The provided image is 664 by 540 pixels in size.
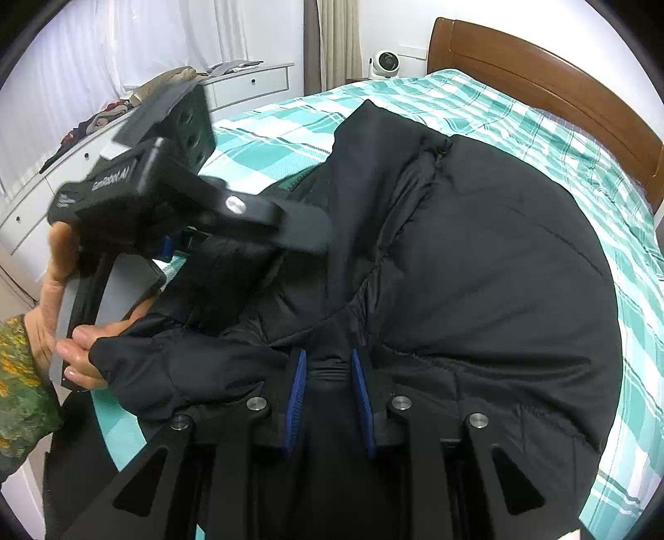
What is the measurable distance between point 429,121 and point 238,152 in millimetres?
466

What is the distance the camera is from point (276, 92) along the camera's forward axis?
4.742 ft

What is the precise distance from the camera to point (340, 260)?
0.132m

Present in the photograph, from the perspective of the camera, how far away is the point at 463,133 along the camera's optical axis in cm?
48.4

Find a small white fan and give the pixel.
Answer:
(388,62)

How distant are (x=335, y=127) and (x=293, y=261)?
430 mm

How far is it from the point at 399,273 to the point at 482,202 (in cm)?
8.9

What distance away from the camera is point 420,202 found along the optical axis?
6.09 inches

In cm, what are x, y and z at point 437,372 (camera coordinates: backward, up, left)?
(-11.6, -4.3, -5.6)

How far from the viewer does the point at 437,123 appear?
19.94 inches

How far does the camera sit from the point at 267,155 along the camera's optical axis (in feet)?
1.195

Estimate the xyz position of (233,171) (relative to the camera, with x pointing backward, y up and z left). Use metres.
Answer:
(-0.339, 0.174, 0.141)

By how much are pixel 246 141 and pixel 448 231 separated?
16.67 inches

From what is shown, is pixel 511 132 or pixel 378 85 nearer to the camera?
pixel 511 132

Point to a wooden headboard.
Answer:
(560, 79)

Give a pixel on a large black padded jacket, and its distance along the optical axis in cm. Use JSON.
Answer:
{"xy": [477, 266], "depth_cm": 13.1}

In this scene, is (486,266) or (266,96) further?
(266,96)

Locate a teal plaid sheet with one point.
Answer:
(581, 137)

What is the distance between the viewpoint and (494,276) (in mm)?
128

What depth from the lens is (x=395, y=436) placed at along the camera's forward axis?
0.202ft

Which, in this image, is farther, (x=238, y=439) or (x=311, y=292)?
(x=311, y=292)
